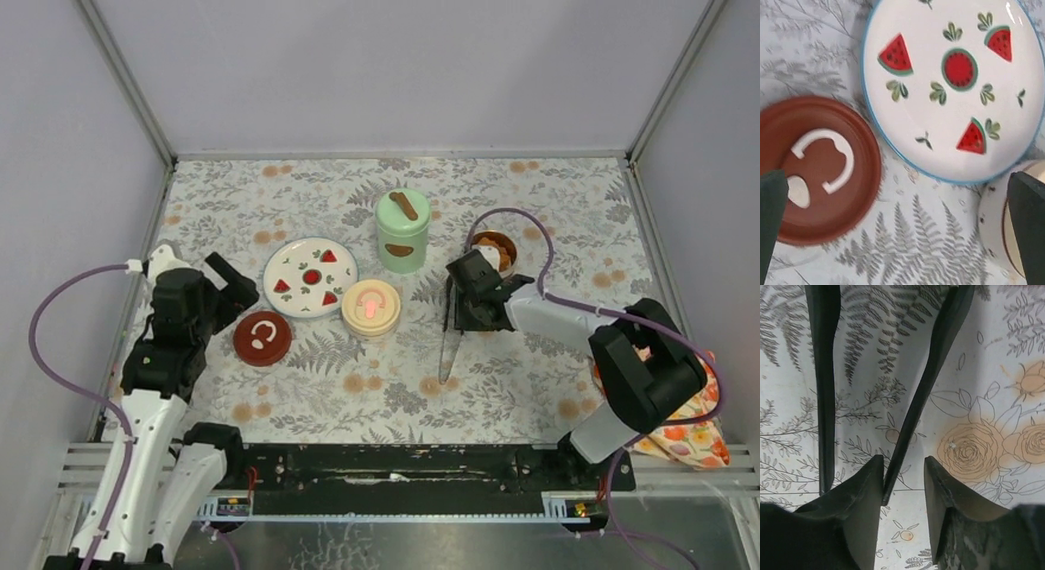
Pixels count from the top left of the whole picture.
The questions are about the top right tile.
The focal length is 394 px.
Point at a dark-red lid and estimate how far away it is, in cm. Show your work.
Position in the image: (761, 153)
Edges: (761, 110), (858, 223)
Span in pixels = sqrt((858 - 761)^2 + (223 - 110)^2) = 149 px
Actual span: about 11.3 cm
Distance = focal length * actual span / span in pixels = 394 * 11.3 / 149 = 29.9 cm
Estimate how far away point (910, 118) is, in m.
0.346
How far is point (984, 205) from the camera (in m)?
0.373
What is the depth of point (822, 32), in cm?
32.4
